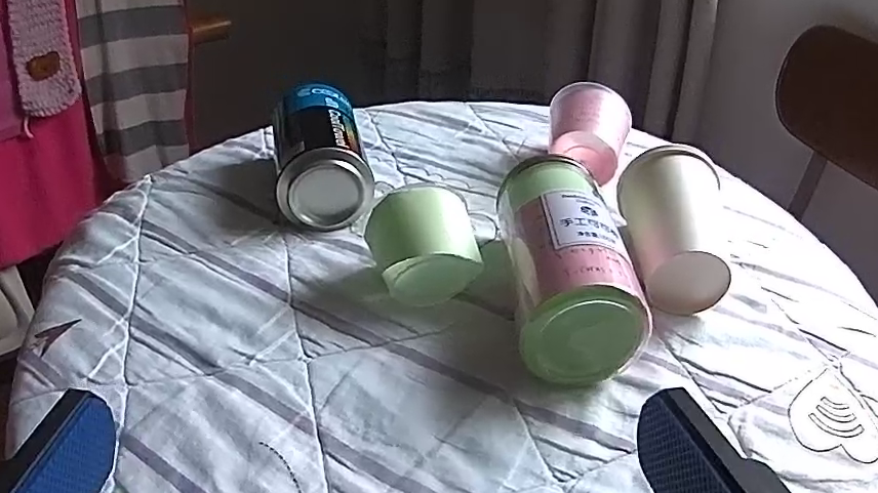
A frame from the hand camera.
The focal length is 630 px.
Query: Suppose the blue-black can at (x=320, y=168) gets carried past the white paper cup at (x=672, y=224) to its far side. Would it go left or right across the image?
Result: Right.
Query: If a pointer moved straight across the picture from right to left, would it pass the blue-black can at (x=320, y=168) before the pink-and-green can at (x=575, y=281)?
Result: No.
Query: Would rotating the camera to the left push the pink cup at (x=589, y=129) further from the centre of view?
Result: Yes.
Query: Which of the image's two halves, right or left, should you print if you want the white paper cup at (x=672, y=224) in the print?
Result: Right.
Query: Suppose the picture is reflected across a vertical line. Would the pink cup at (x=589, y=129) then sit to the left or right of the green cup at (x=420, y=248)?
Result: Left.
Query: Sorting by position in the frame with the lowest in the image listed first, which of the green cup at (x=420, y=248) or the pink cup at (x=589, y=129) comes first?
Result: The green cup.
